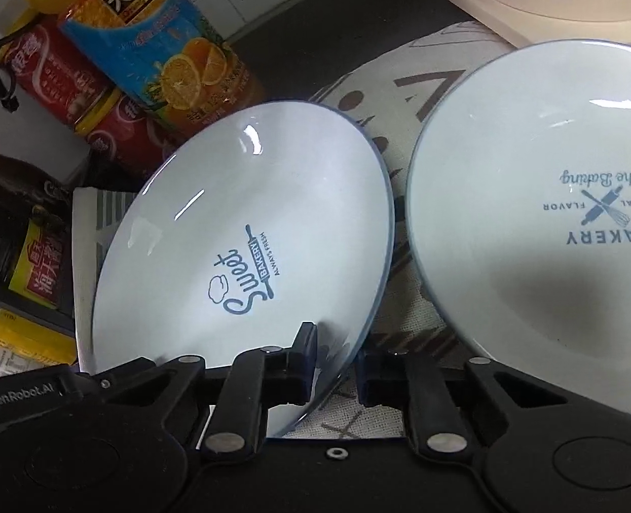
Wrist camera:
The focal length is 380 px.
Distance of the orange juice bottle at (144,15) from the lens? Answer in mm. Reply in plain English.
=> 176 millimetres, roughly.
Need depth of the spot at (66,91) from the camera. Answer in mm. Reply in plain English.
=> Approximately 216 millimetres.
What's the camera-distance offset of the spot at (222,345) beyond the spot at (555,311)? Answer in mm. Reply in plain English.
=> by 72 millimetres
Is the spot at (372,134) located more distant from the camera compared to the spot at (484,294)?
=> Yes
